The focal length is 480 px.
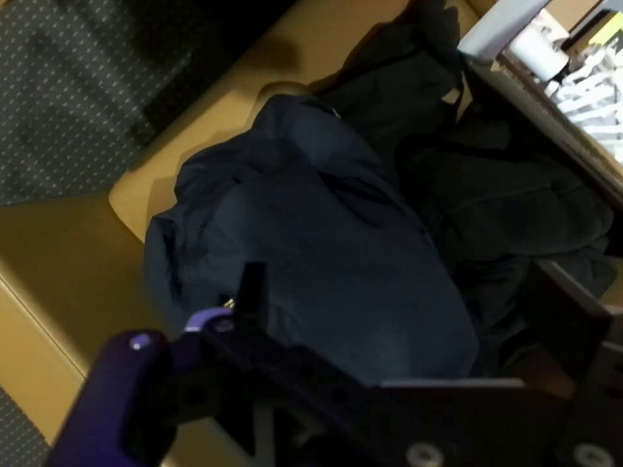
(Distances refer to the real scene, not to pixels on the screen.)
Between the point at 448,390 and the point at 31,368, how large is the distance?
1.785 ft

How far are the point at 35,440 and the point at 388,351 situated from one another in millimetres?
1421

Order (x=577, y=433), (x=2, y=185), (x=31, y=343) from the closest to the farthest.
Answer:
(x=577, y=433)
(x=31, y=343)
(x=2, y=185)

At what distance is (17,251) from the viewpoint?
53.7 cm

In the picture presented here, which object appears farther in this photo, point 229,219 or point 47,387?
point 47,387

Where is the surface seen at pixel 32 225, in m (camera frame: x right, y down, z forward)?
(-0.342, -0.010, 0.584)

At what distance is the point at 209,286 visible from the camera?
491 millimetres

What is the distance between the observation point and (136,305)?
639 millimetres

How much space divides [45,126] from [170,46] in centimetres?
39.6

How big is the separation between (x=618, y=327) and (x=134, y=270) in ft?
2.154

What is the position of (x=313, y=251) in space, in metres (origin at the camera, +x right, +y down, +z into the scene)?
(0.002, 0.017, 0.442)

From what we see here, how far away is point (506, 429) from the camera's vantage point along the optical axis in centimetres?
8.5

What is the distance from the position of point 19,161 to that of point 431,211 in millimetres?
1186

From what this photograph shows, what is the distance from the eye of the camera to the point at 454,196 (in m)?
0.461

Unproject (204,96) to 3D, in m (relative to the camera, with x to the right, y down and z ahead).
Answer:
(-0.156, -0.200, 0.694)

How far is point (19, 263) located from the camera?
52.7 cm

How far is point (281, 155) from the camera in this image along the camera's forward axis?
529mm

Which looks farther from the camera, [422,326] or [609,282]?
[609,282]

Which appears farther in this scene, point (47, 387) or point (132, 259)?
point (132, 259)

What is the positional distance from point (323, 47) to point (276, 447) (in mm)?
600

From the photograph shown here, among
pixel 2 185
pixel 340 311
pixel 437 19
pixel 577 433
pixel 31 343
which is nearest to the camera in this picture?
pixel 577 433

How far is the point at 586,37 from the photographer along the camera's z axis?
0.554 meters

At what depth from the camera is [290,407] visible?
87 mm
